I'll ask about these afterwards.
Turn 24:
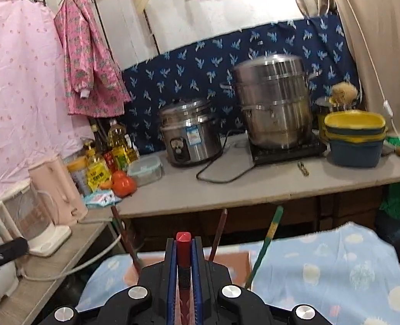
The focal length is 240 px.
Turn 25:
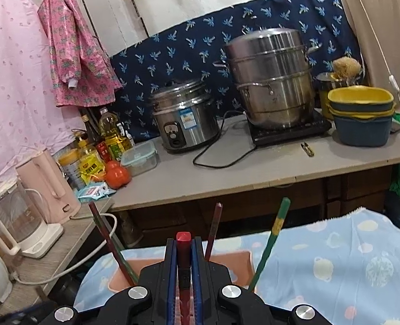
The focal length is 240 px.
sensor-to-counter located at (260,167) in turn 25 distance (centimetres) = 67.3
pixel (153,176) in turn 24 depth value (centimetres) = 95.1
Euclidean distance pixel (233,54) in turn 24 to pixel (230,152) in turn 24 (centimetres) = 47.5
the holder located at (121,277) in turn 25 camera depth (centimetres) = 29.5
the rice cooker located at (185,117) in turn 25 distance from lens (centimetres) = 88.5
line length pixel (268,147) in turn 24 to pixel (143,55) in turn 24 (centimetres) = 88.0
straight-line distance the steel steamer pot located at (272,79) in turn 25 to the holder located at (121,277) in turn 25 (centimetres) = 65.7
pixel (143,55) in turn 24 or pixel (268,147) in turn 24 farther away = pixel (143,55) in turn 24
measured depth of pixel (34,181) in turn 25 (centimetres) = 60.4
